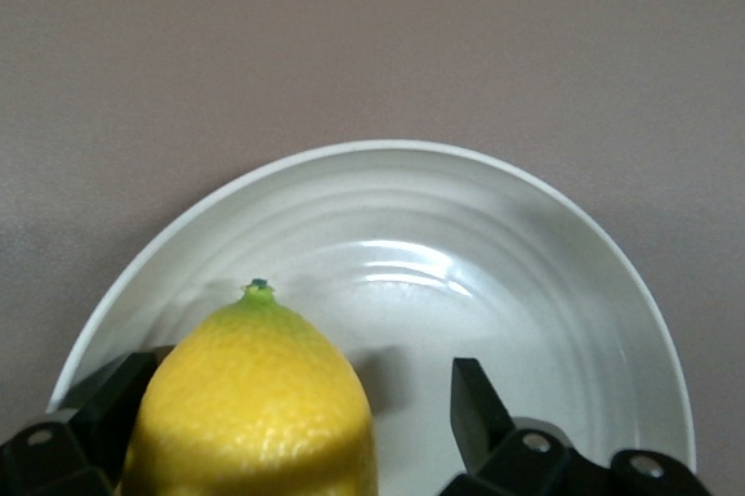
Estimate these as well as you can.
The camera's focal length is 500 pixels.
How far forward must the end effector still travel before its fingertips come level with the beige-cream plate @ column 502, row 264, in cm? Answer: 0.6
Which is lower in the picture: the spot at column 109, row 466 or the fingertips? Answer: the spot at column 109, row 466
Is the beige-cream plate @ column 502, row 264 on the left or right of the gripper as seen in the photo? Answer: right
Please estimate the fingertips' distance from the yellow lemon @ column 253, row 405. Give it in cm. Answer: 5.8
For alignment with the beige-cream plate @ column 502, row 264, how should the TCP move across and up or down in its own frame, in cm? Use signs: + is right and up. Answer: [6.6, 3.8]
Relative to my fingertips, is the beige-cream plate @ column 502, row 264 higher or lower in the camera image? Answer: higher
